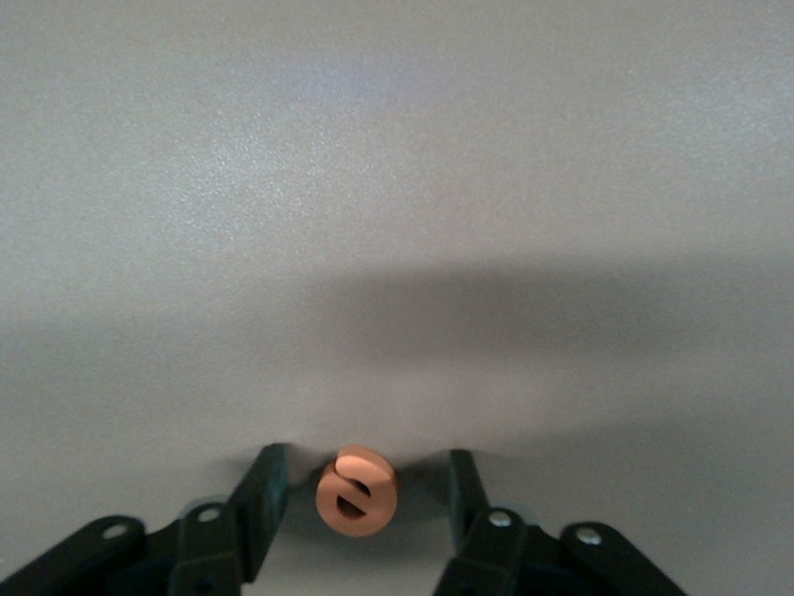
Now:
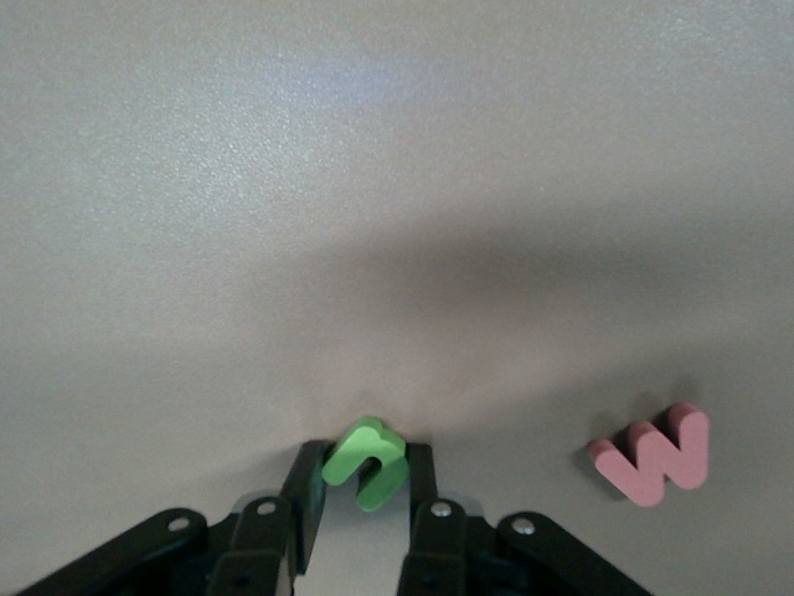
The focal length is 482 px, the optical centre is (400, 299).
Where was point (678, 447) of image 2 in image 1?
out of view
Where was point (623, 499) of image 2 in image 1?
out of view
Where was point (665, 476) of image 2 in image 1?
out of view
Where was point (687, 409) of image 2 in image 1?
out of view
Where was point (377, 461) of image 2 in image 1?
moved
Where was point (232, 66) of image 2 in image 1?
[282, 393]
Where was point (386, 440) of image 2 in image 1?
moved
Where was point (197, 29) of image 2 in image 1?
[257, 357]
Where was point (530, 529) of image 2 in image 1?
on the gripper
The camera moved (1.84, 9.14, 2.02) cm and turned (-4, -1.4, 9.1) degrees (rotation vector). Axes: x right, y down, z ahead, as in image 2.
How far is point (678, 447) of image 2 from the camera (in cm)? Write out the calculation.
Match in image 1: out of view, so can't triangulate
Depth ~ 14.7 cm
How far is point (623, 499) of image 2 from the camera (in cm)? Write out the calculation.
Match in image 1: out of view, so can't triangulate
Depth ~ 15.7 cm
